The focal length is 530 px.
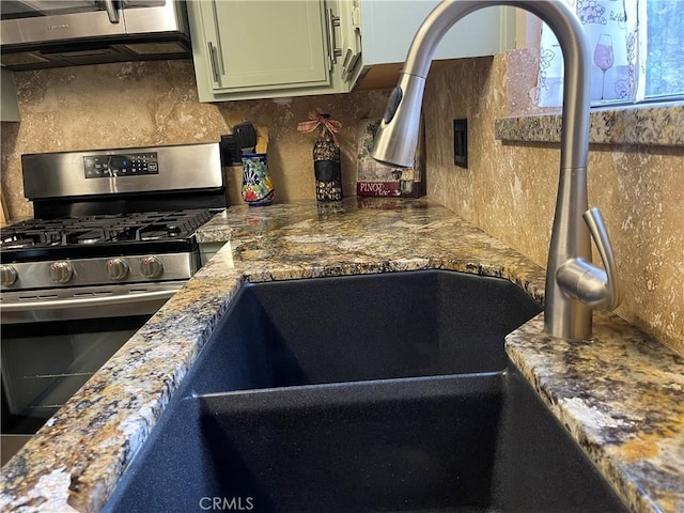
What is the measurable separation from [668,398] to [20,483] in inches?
21.8

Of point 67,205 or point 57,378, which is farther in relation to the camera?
point 67,205

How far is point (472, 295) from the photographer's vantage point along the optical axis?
3.25 feet

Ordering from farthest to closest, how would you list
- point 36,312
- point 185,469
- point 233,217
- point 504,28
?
point 233,217
point 36,312
point 504,28
point 185,469

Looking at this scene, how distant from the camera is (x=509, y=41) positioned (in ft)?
3.54

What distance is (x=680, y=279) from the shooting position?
0.55 m

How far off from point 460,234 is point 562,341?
0.69m

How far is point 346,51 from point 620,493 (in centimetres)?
143

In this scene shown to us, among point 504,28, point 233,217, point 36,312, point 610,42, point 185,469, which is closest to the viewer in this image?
point 185,469

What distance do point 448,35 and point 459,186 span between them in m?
0.49

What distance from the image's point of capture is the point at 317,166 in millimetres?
2133

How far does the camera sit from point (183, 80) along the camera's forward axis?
2.19m

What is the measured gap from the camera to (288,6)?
187cm

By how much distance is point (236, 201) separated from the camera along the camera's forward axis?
2271 millimetres

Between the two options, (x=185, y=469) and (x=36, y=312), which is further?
(x=36, y=312)

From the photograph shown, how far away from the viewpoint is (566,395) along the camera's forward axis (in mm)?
494

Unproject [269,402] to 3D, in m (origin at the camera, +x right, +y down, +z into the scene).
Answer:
(-0.09, 0.18, 0.64)

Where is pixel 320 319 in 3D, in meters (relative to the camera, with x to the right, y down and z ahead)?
(-0.04, 0.13, 1.06)

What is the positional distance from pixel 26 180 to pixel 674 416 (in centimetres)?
232

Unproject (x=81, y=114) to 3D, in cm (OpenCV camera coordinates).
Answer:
(-109, -59, 221)

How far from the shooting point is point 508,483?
2.15 feet

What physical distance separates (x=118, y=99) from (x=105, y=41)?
17.1 inches
